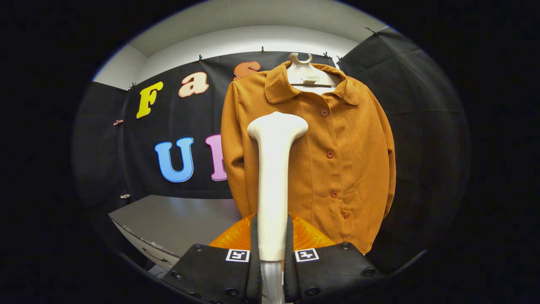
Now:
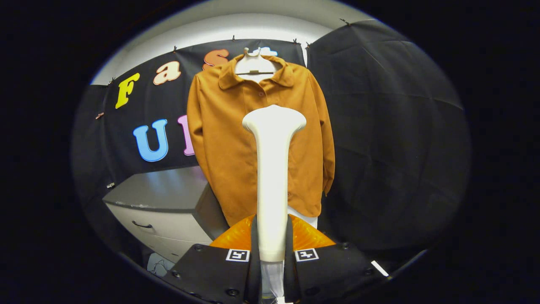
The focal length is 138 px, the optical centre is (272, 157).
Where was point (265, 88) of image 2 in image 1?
[329, 105]
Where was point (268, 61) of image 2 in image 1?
[322, 71]
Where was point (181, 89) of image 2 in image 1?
[210, 105]
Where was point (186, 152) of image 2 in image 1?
[214, 177]
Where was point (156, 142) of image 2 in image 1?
[180, 162]
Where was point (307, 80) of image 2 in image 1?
[369, 97]
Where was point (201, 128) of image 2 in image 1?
[241, 157]
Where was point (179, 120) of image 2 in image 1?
[208, 140]
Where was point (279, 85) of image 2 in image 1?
[344, 101]
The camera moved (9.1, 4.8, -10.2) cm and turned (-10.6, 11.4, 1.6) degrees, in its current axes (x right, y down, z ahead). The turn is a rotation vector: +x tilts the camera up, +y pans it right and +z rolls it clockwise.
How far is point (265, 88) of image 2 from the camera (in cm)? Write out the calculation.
Match in image 1: (329, 105)
Lens distortion: too large to triangulate
Estimated depth ≈ 36.4 cm
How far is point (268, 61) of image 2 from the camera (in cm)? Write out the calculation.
Match in image 1: (322, 71)
Lens distortion: too large to triangulate
Estimated depth ≈ 36.7 cm
